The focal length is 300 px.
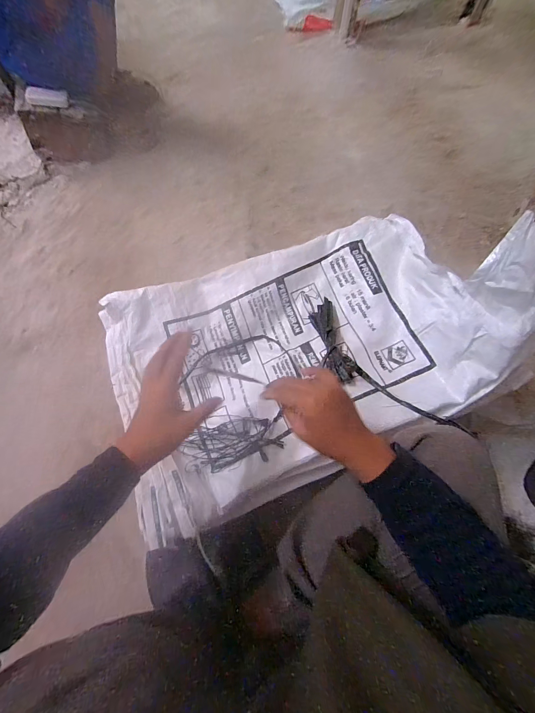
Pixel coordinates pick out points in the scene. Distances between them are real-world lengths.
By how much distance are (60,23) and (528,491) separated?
159.9 cm

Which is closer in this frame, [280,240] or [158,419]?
[158,419]

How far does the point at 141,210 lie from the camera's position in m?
0.88

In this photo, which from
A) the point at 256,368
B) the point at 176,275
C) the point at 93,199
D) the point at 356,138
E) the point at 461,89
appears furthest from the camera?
the point at 461,89

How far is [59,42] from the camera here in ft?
2.58

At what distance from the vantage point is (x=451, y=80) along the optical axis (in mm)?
1156

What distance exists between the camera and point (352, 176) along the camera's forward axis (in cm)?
92.9

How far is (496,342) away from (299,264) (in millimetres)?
357

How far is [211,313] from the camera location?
1.910 ft

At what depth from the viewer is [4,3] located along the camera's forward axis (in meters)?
0.75

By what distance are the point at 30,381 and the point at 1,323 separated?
0.616ft

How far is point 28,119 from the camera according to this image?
0.83m

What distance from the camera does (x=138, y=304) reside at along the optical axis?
542mm

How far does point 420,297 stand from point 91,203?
95.6 cm

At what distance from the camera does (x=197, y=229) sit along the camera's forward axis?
0.85 m

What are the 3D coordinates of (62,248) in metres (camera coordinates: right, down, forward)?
(-0.568, -0.301, 0.830)

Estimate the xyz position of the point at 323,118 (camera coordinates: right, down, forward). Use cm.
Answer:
(19.9, -84.0, 105.5)

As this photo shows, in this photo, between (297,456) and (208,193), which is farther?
(208,193)

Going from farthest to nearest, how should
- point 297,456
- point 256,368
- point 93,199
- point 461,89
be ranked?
point 461,89
point 93,199
point 256,368
point 297,456

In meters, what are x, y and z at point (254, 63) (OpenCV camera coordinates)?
(-0.051, -1.180, 1.204)

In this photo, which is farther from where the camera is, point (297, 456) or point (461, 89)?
point (461, 89)

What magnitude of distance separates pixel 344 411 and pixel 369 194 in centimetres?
81.3

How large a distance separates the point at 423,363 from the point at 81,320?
2.531ft
